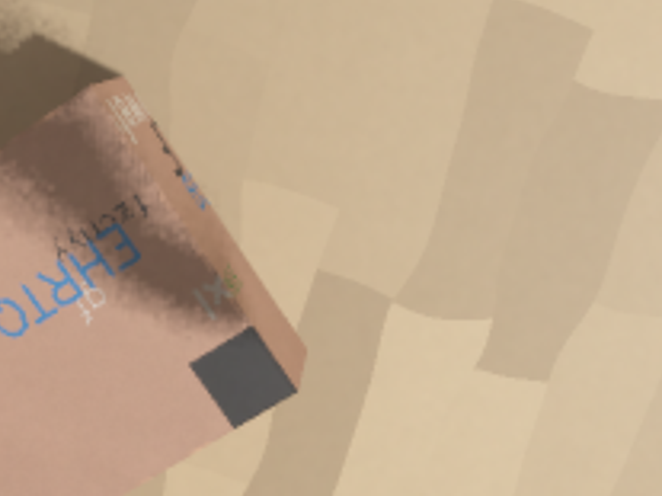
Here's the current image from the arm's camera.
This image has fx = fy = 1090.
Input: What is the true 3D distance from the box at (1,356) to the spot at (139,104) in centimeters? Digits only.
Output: 5.2
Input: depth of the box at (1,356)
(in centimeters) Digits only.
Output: 19.3
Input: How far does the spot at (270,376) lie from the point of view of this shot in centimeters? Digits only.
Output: 19.1
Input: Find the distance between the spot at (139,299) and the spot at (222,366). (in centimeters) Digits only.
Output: 1.8
